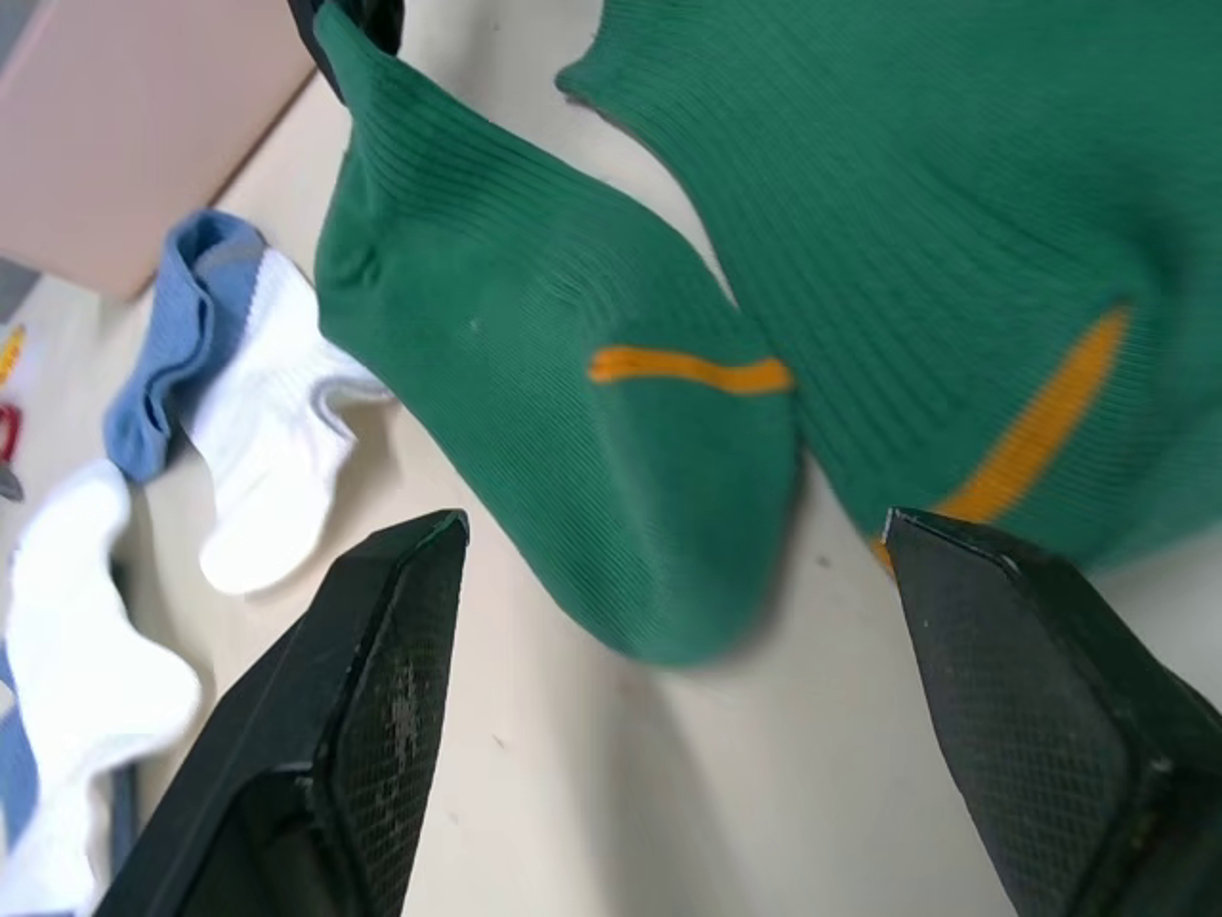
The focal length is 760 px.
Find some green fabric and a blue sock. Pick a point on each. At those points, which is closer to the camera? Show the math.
Green fabric: pixel (478, 268), depth: about 19.8 cm
Blue sock: pixel (214, 249), depth: about 32.5 cm
Compare the depths: 19.8 < 32.5
Closer: green fabric
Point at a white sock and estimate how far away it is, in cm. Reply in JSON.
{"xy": [264, 428], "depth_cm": 24.9}
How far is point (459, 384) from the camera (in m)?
0.19
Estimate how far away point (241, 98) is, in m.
0.37
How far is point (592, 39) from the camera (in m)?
0.21
